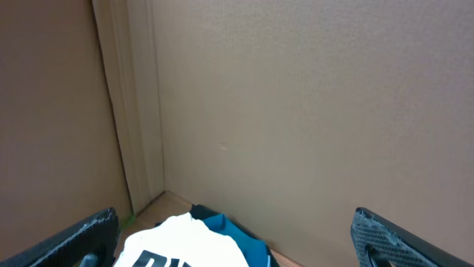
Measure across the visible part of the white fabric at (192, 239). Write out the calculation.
Real size ≈ 20.5 cm
Opposite edges: (126, 239), (232, 239)
Size in pixels = 232 - 126 = 106 px
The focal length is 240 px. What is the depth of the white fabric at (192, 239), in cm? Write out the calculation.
Distance = focal length · real size / size in pixels = 240 · 20.5 / 106 = 46.4 cm
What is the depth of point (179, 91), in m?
0.501
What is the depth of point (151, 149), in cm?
60.7
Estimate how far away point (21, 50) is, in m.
0.336
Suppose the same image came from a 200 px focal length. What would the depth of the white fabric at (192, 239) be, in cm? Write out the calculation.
Distance = focal length · real size / size in pixels = 200 · 20.5 / 106 = 38.7 cm
